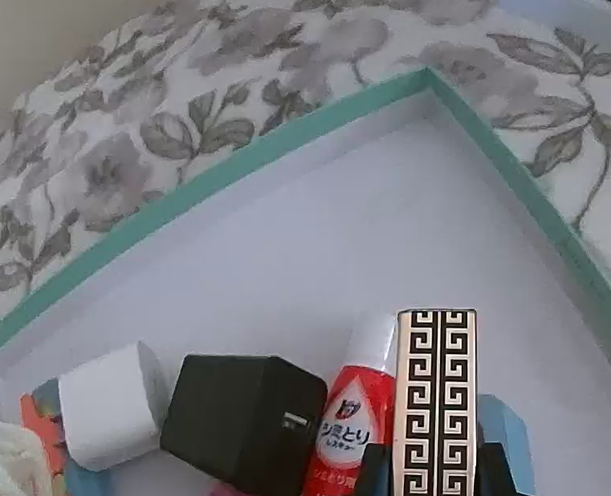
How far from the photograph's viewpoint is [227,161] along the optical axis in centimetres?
21.6

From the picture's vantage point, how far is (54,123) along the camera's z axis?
0.363 metres

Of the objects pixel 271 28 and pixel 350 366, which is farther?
pixel 271 28

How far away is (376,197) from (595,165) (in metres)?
0.099

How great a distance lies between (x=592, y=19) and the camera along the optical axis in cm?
21.8

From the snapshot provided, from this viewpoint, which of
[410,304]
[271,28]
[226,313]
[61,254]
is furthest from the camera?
[271,28]

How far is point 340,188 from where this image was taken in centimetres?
22.1

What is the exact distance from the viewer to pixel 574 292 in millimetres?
159

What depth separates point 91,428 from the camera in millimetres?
170

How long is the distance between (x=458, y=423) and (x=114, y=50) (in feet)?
1.347

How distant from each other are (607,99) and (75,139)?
342 millimetres

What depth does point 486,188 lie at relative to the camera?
19.7 cm

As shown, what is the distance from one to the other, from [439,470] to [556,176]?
148 mm

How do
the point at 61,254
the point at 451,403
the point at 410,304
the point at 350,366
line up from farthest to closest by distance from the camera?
the point at 61,254, the point at 410,304, the point at 350,366, the point at 451,403

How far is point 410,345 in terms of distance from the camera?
0.380 ft

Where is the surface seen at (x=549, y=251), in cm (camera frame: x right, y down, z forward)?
(9.2, 0.0, 17.1)

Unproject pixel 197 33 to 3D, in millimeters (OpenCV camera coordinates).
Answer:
(-89, -163, 346)

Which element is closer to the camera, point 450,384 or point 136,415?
point 450,384

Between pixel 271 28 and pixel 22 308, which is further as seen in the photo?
pixel 271 28

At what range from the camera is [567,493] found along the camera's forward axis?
13.0 cm

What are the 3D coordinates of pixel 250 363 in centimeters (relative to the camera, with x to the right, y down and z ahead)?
(-1.8, 3.5, 15.0)

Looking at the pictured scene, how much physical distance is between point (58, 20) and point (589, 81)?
47.0 centimetres

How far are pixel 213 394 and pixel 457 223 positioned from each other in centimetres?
11.5
